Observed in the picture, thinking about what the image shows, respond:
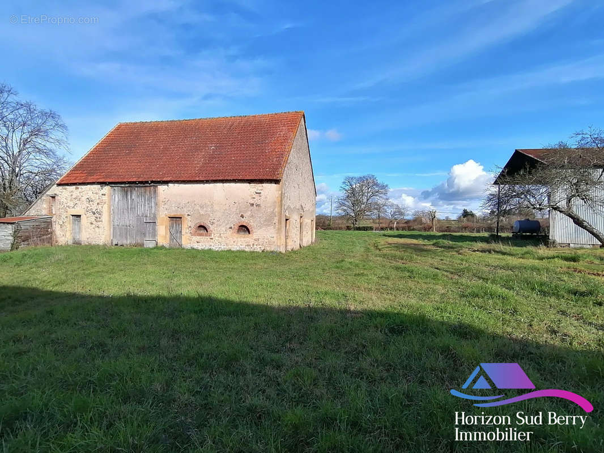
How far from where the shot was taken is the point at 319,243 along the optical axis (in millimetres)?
19797

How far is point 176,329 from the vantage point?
4.26 m

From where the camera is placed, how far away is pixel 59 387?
2766 mm

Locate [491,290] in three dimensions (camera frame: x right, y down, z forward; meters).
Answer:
(3.91, 1.33, 5.92)

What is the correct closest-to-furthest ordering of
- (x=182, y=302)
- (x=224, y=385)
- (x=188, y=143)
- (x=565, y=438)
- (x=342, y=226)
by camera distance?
(x=565, y=438) < (x=224, y=385) < (x=182, y=302) < (x=188, y=143) < (x=342, y=226)

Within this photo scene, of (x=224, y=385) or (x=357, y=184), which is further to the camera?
(x=357, y=184)

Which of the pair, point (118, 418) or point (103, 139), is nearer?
point (118, 418)

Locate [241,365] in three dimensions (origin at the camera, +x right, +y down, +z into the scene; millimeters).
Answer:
(-679, 1565, 3232)

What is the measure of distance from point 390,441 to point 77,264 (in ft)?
38.5

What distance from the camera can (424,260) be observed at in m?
11.1

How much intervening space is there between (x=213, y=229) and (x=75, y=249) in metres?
6.43

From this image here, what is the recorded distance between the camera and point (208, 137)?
16641mm

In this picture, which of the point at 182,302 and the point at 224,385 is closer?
the point at 224,385

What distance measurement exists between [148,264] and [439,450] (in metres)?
10.7

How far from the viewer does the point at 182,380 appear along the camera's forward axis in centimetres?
284

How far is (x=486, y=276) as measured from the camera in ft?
25.3

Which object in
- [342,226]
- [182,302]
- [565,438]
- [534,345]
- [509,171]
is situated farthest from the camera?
[342,226]

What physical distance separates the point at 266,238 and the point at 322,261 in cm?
351

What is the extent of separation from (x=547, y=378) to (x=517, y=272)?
21.2ft

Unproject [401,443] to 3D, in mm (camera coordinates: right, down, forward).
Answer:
(730, 1591, 2109)

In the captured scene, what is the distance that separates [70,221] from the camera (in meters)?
16.0

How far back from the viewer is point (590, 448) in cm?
192

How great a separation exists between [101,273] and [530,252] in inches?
642
